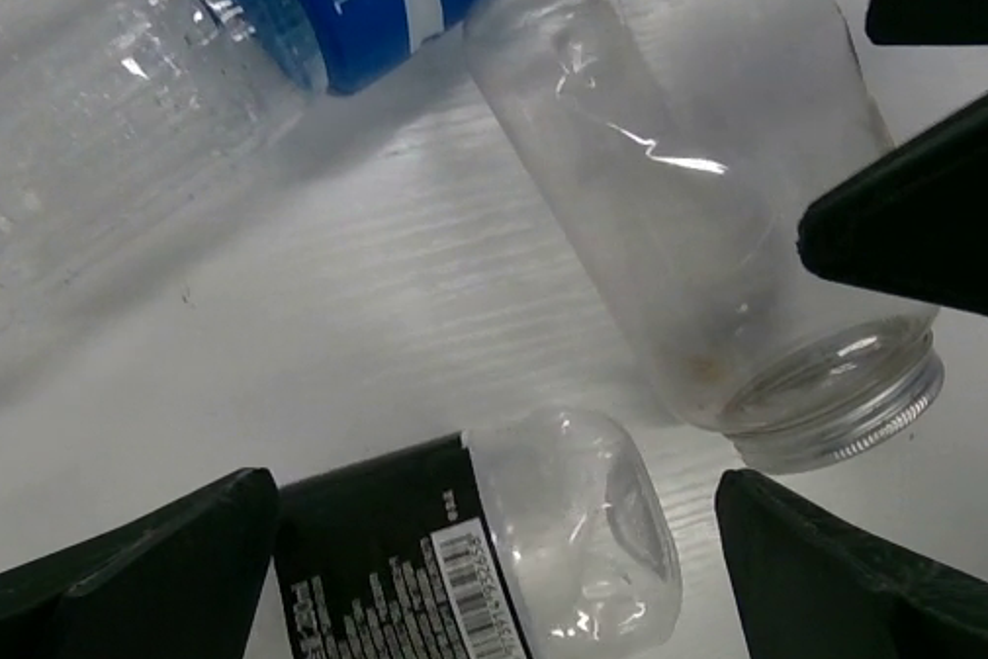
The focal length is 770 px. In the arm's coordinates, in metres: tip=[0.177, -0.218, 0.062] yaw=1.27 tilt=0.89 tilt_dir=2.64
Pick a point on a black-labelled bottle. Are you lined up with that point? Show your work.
Black-labelled bottle: pixel (460, 607)
Spot straight below the gripper: (494, 483)
Gap right in the picture ≈ -0.008 m
Gap up in the picture ≈ -0.022 m
Picture right, in the arm's axes = (cos(yaw), sin(yaw)) = (cos(1.27), sin(1.27)) = (0.296, 0.955)
Picture up, in the arm's axes = (-sin(yaw), cos(yaw)) = (-0.955, 0.296)
Move = gap right × picture right + gap up × picture up = -0.008 × (0.296, 0.955) + (-0.022) × (-0.955, 0.296) = (0.019, -0.014) m
Goal = tip + move = (0.177, -0.218) + (0.019, -0.014) = (0.196, -0.232) m
Length of the move = √(0.019² + (-0.014)²) = 0.024 m
Lined up (within 0.02 m)? 0.024 ≥ 0.02, so no
